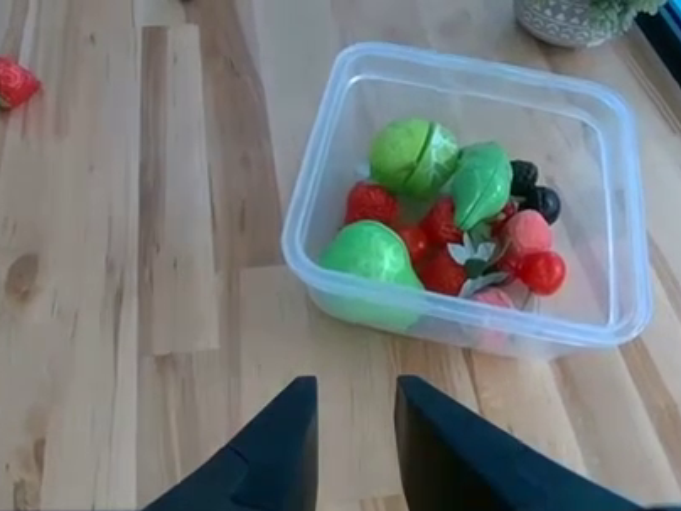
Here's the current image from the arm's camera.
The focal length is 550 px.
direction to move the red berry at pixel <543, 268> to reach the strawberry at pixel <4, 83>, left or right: left
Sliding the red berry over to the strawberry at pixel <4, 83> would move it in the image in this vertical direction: up.
